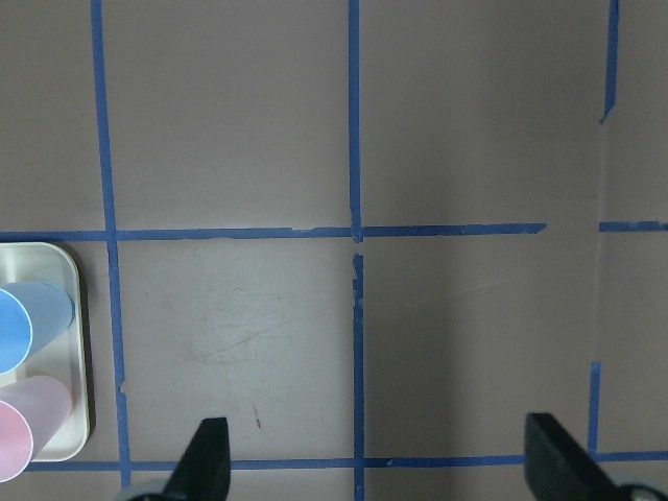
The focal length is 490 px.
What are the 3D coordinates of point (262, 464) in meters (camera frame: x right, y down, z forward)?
(-0.083, 0.223, 0.505)

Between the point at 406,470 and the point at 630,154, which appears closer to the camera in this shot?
the point at 630,154

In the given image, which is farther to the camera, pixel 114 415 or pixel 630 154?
pixel 114 415

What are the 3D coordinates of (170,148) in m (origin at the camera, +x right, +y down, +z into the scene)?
(-0.160, -0.094, 0.454)

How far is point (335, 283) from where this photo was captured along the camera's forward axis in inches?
18.79

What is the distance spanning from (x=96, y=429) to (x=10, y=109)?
0.321 m

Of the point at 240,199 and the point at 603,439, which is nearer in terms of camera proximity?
the point at 240,199

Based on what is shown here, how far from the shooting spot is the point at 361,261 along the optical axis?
47.4cm

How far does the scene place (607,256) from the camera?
1.565 feet

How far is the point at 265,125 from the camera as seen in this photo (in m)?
0.452

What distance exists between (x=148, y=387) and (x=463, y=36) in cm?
45.4

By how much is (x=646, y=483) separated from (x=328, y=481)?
0.335m

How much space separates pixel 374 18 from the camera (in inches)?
17.24

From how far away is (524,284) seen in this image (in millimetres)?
480

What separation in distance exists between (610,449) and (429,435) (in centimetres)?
19.1

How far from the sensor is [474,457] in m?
0.509

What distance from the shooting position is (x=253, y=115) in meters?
0.450

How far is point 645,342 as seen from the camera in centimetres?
49.2

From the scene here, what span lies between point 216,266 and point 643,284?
42.0 cm

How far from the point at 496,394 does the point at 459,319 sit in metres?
0.089

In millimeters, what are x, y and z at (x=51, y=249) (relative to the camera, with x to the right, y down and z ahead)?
(-276, 0, 462)
